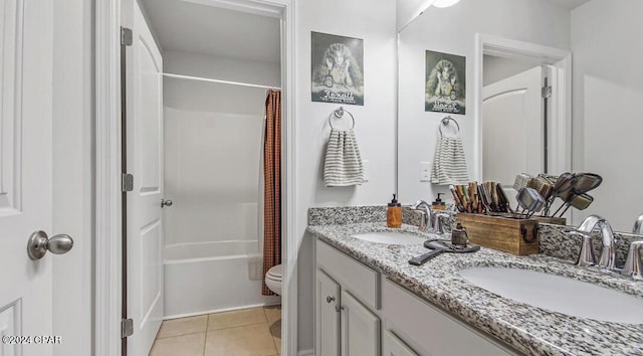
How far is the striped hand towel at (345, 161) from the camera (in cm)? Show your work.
Edge pixels: (343, 129), (343, 186)
Real span ~ 31.4 cm
Span in the image = 186 - 129 = 57 px
Focal length ~ 290 px
Distance from the camera = focal length * real span / span in the image = 290 * 31.4 / 57 = 159.8 cm
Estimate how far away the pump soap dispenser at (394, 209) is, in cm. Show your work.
Edge pixels: (395, 193), (393, 228)
Real span ~ 18.3 cm
Span in the image = sqrt((395 - 393)**2 + (228 - 193)**2) = 35 px
Distance from the camera = focal length * real span / span in the image = 290 * 18.3 / 35 = 151.6 cm
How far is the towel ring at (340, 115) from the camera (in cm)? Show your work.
Edge pixels: (328, 120), (355, 120)
Real span ~ 15.1 cm
Span in the image = 355 - 328 = 27 px
Distance from the camera = focal length * real span / span in the image = 290 * 15.1 / 27 = 162.2 cm
